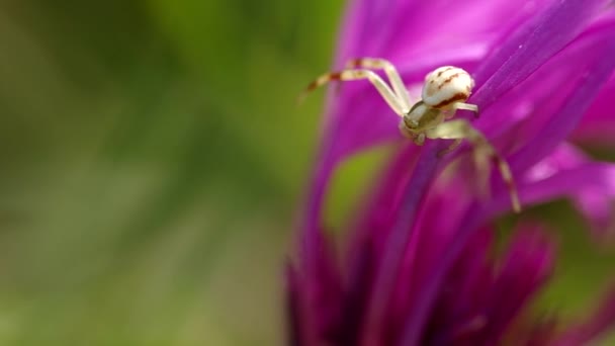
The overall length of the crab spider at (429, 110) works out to 0.012 metres.
